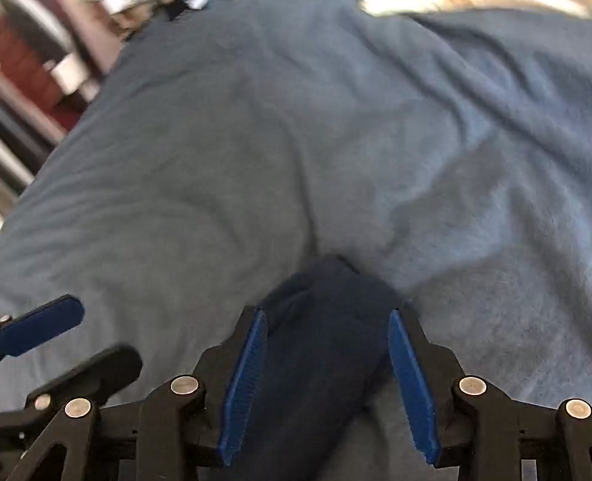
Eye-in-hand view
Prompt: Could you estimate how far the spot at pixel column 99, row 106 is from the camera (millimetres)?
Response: 1019

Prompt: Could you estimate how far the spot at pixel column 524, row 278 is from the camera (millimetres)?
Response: 198

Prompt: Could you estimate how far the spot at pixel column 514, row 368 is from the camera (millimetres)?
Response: 177

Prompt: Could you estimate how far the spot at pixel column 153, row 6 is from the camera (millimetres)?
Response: 1130

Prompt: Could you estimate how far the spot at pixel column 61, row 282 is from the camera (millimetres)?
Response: 535

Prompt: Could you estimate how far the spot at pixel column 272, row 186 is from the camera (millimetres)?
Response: 368

